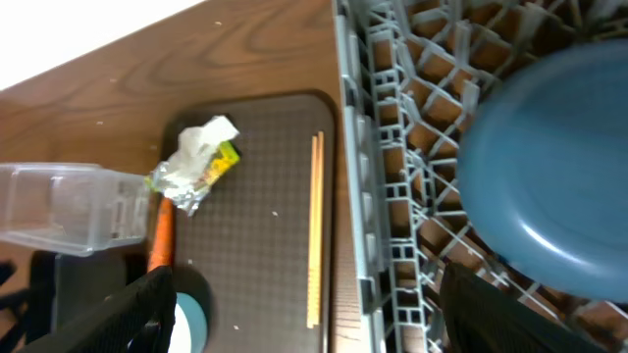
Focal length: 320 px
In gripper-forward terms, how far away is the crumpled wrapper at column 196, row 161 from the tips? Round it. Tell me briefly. About 0.36 meters along the axis.
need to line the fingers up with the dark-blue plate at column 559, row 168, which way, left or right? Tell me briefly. Confirmed: right.
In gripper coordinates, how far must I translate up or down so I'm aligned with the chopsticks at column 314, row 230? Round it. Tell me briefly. Go 0.16 meters down.
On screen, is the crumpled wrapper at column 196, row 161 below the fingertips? No.
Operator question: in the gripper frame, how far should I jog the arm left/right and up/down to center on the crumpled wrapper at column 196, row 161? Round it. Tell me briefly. You'd move 0.17 meters left and 0.11 meters down.
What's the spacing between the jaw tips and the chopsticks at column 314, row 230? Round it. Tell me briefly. That's about 0.31 meters.
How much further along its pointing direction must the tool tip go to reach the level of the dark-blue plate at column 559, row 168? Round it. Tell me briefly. The dark-blue plate at column 559, row 168: 0.13 meters.
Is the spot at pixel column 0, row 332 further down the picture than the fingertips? Yes.
